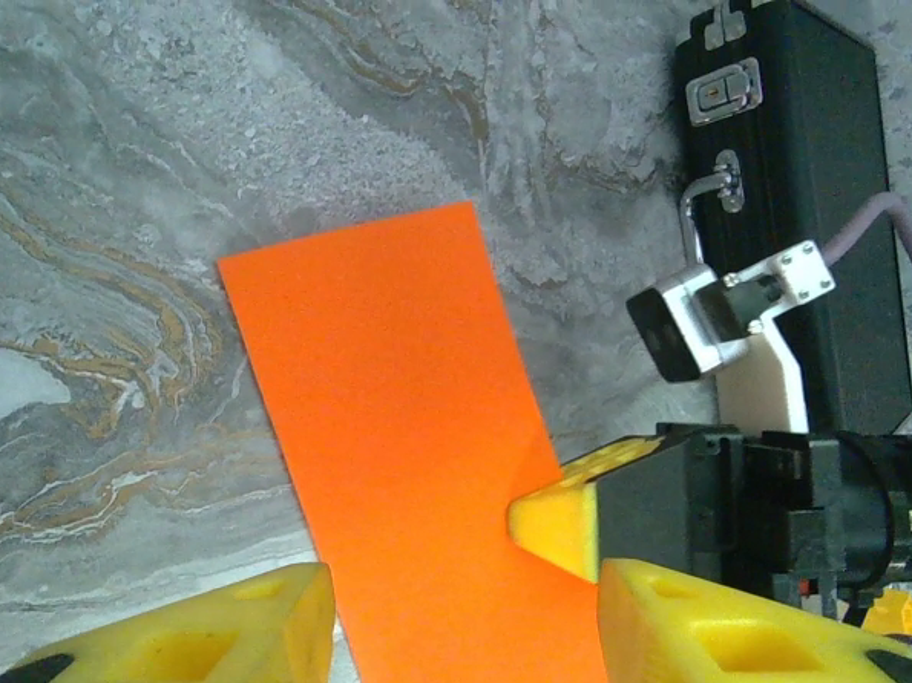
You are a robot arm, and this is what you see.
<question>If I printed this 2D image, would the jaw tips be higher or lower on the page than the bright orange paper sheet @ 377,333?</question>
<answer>Lower</answer>
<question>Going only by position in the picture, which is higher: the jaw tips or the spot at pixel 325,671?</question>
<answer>The jaw tips</answer>
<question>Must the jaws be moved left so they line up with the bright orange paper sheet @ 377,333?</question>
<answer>Yes</answer>
